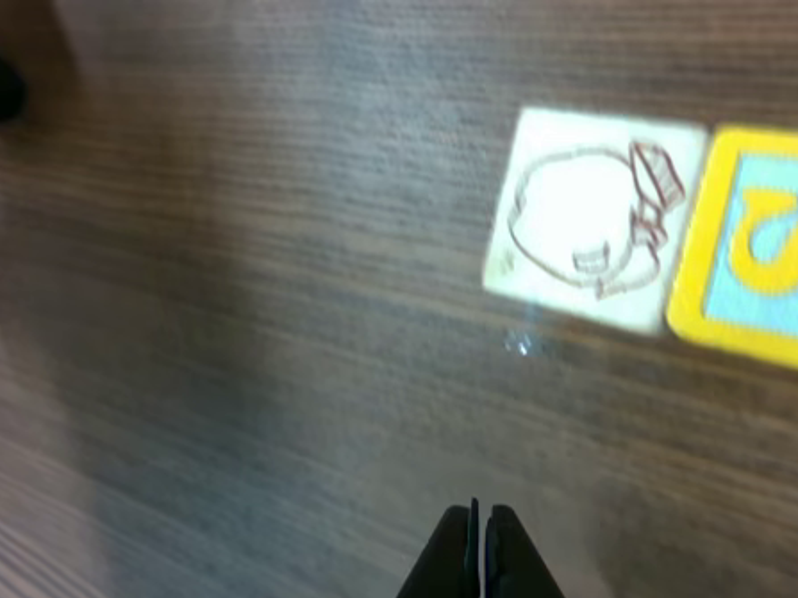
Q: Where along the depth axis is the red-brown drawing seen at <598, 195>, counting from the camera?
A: 8.8 centimetres
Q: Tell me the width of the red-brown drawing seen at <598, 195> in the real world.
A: 2.5 centimetres
